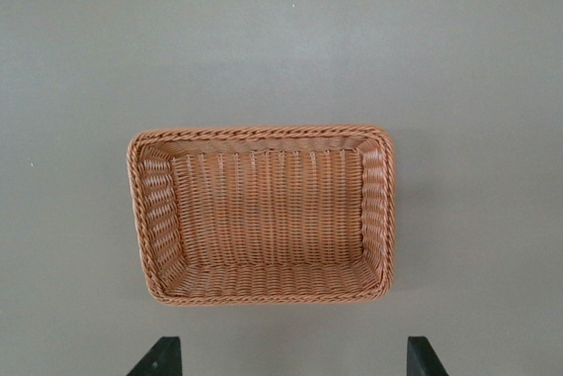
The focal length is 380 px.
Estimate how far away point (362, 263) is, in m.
0.571
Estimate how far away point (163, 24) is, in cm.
50.7
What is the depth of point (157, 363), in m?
0.129
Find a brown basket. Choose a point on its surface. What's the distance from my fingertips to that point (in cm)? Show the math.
Where the fingertips would meet: at (295, 345), depth ≈ 16.4 cm
Brown basket: at (262, 131), depth ≈ 48.3 cm
Ahead = object depth - fingertip depth = 48.3 - 16.4 = 31.9 cm
Right of the fingertips ≈ -6.1 cm
Down from the fingertips ≈ -14.9 cm
Distance = sqrt(ahead^2 + right^2 + down^2) = sqrt(31.9^2 + (-6.1)^2 + (-14.9)^2) = 35.7 cm
